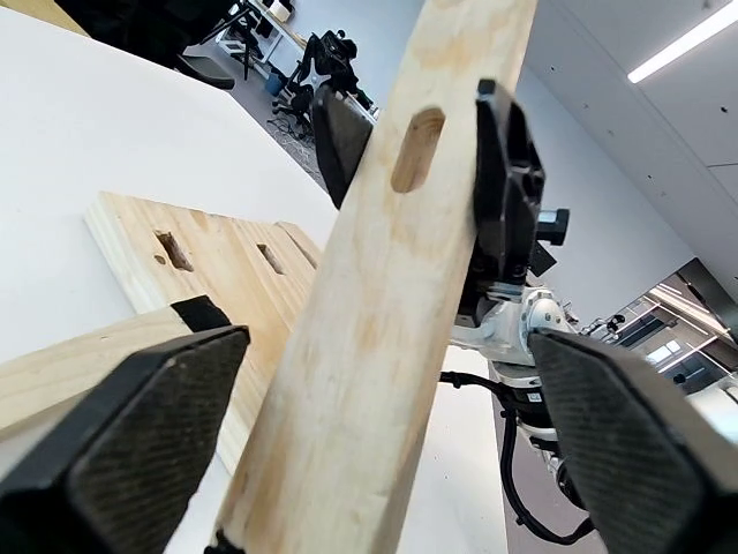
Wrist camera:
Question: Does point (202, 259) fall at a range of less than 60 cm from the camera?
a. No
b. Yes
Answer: b

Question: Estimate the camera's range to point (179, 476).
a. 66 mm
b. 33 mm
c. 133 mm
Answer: a

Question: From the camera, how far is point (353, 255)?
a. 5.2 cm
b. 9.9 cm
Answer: b

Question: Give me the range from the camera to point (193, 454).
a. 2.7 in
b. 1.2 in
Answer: a

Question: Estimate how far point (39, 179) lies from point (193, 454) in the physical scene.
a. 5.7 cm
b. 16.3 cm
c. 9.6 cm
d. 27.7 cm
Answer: d

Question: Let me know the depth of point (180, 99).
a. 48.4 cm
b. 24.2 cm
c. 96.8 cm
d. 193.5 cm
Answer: a

